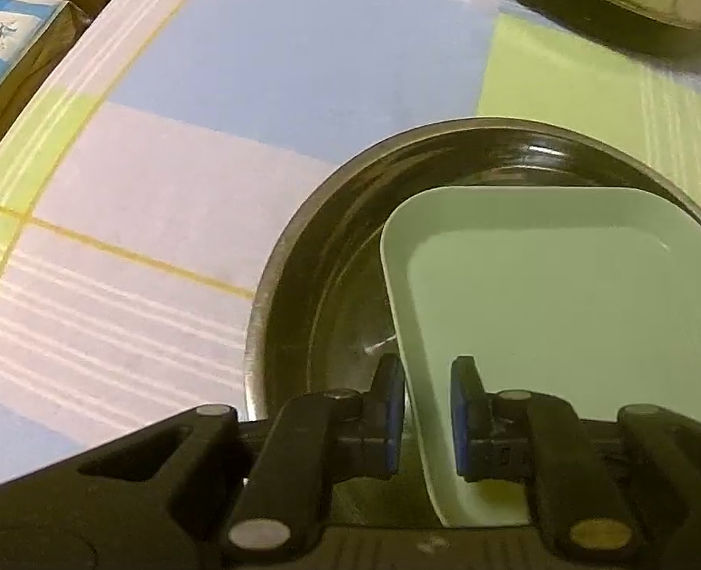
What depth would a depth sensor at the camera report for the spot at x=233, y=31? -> approx. 28.6 cm
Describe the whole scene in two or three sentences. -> A pale green plate with rounded corners rests inside a round, shiny metal dish on a pastel tablecloth with blue, pink and green checks. A black gripper with blue inner pads comes in from the bottom, its fingers on either side of the plate's left edge. Part of another round metal object shows at the top right, and part of a blue and white item is at the top left.
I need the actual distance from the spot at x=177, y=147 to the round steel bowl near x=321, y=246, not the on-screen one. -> approx. 9.6 cm
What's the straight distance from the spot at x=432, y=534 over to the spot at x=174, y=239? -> approx. 19.2 cm
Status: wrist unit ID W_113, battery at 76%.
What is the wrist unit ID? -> The wrist unit ID is W_113.
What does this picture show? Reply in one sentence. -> A black two-fingered gripper reaches over the edge of a pale green tray-like plate that sits in a round metal dish on a checked tablecloth.
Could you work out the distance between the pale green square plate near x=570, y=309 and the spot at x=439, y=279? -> approx. 4.7 cm
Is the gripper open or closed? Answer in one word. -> Open
